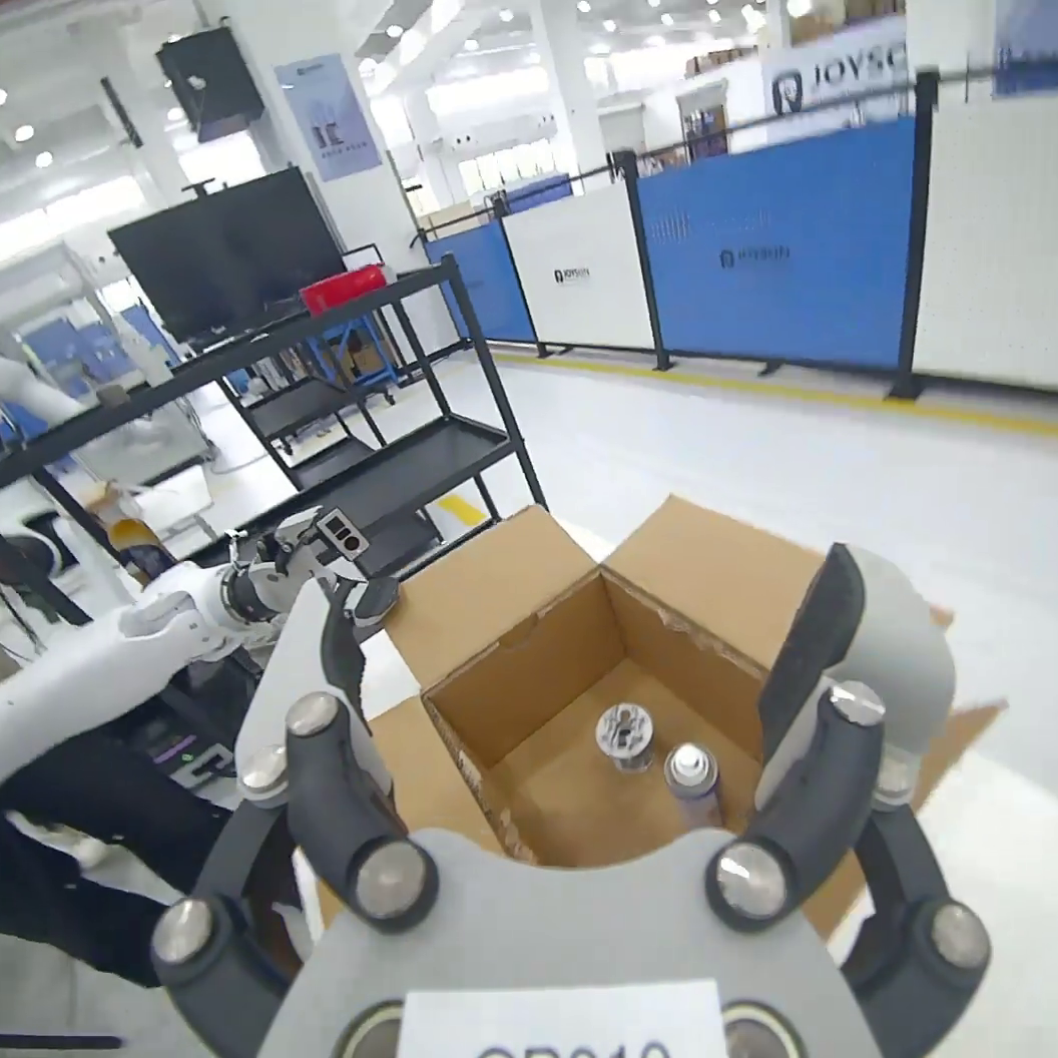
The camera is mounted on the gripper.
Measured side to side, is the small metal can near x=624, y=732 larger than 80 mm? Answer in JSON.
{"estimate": false}
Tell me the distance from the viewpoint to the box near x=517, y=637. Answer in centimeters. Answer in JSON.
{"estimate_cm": 50.5}
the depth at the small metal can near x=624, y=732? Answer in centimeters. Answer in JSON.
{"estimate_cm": 48.3}
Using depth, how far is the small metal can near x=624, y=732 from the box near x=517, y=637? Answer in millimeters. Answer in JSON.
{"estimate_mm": 142}
